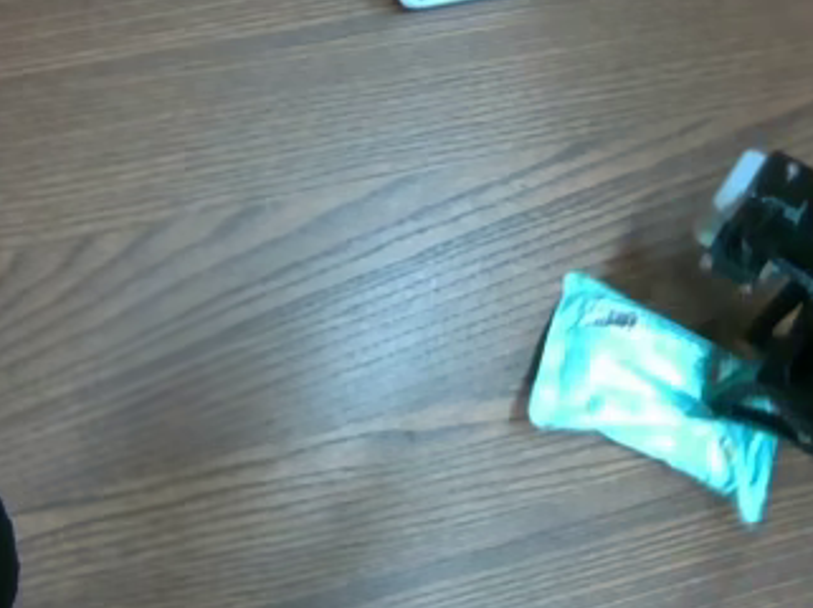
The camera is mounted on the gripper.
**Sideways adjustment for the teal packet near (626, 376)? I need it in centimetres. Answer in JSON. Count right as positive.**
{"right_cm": 10.0}

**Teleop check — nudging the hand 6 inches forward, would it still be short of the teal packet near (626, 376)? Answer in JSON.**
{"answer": true}

